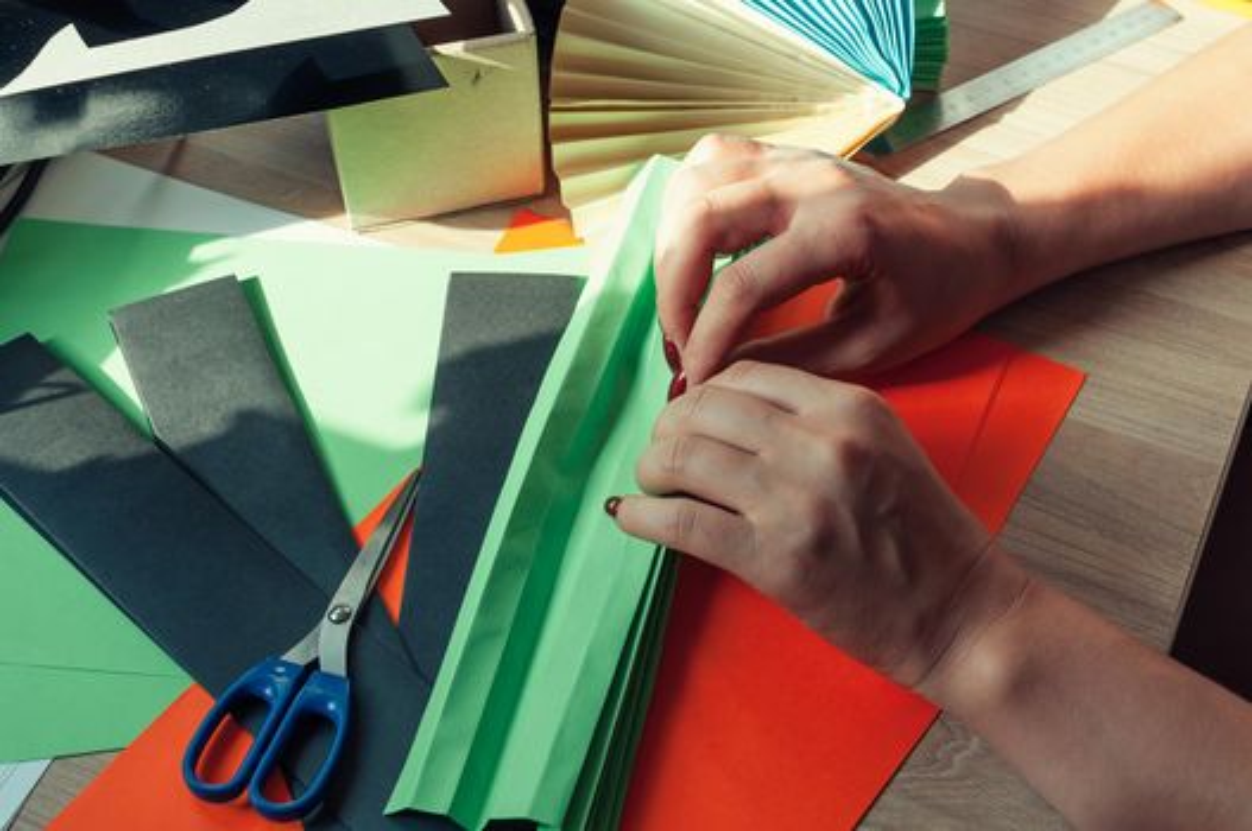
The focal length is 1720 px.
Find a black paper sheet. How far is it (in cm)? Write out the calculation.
Pixel: (476, 435)
Opposite edges: (419, 663), (519, 278)
Span in the image = sqrt((519 - 419)^2 + (663 - 278)^2) = 398 px
True span ≈ 17.0 cm
Distance = focal length * true span / span in the image = 1720 * 17.0 / 398 = 73.5 cm
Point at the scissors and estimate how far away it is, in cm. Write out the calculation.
Pixel: (300, 687)
Opposite edges: (226, 801), (416, 473)
Span in the image = sqrt((416 - 226)^2 + (801 - 473)^2) = 379 px
True span ≈ 14.3 cm
Distance = focal length * true span / span in the image = 1720 * 14.3 / 379 = 64.9 cm
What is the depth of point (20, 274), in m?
0.803
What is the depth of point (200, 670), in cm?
66.1
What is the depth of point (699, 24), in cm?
85.3
